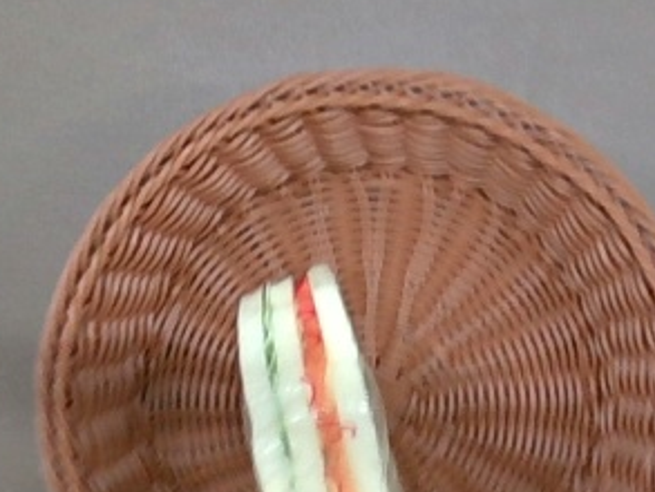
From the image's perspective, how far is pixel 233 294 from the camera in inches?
16.30

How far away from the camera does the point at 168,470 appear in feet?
1.372

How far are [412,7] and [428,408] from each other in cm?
18.8

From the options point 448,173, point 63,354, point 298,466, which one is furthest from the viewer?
point 448,173

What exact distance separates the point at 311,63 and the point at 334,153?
0.172 ft

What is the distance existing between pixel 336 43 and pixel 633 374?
0.207m

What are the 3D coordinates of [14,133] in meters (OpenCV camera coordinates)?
(-0.149, -0.052, 0.430)

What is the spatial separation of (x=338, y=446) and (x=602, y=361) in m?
0.151

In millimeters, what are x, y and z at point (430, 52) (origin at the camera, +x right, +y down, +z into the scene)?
(49, -90, 423)

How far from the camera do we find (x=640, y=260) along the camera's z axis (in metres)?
0.361

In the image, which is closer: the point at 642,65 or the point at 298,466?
the point at 298,466

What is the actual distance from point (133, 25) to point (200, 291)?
128mm

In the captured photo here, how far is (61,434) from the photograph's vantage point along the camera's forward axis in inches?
14.84

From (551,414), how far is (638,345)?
0.178 feet

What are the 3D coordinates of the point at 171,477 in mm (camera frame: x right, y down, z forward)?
(-77, 114, 419)

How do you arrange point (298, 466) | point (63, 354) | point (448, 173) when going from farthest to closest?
point (448, 173)
point (63, 354)
point (298, 466)

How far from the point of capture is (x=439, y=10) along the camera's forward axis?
42.3cm

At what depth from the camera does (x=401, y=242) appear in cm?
40.8

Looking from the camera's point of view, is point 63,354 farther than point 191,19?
No

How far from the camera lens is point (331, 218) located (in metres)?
0.411

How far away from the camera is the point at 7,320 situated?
16.99 inches

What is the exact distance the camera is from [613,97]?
0.420 metres

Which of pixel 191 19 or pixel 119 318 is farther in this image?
pixel 191 19
